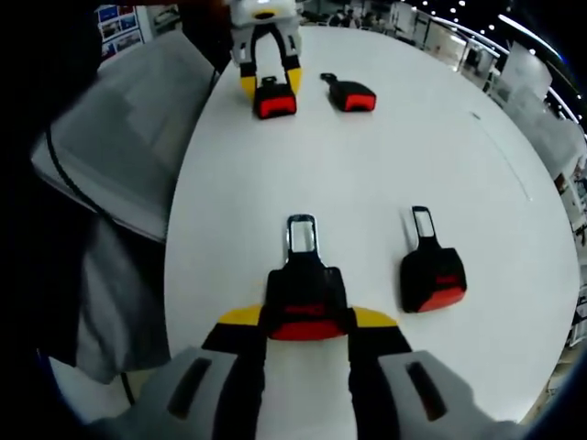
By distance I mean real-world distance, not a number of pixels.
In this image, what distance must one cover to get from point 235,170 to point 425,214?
0.632 feet

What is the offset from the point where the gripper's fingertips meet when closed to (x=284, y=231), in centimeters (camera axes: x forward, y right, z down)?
(2.8, -1.6, -5.6)

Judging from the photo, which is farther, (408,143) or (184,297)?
(408,143)

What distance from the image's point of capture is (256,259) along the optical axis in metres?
0.14

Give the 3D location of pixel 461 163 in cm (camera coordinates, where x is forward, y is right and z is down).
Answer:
(19.2, 22.8, -8.5)

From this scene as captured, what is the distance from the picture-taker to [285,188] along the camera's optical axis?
17.2 centimetres

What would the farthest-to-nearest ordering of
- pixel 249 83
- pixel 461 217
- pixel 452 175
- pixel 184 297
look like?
pixel 249 83 → pixel 452 175 → pixel 461 217 → pixel 184 297

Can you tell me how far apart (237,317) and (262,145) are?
0.576 feet

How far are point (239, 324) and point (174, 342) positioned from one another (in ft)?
0.31

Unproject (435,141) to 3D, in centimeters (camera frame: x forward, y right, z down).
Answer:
(20.8, 19.2, -11.7)

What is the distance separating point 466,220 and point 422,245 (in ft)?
0.30

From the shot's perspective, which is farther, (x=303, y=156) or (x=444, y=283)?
(x=303, y=156)

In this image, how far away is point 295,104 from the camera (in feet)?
0.69

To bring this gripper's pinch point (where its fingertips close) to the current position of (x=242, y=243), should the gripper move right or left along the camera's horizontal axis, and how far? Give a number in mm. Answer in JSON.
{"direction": "left", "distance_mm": 50}

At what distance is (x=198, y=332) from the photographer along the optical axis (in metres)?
0.12

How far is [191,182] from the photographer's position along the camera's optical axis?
18.1 centimetres

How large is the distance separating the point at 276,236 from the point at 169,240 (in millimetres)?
104

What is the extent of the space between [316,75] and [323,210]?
0.31 meters

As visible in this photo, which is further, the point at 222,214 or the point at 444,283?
the point at 222,214

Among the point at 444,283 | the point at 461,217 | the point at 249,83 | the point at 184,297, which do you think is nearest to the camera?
the point at 444,283

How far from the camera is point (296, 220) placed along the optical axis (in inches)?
6.06

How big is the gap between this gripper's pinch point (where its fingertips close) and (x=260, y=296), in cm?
3.5

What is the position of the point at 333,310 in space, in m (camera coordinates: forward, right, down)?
(0.106, 0.020, 0.051)

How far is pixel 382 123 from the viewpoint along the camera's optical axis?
0.22 m

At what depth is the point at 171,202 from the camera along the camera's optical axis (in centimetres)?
19.1

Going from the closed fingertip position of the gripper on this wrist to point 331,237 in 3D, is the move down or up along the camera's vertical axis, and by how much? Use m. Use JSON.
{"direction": "up", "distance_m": 0.051}

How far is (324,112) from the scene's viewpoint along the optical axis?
22.7cm
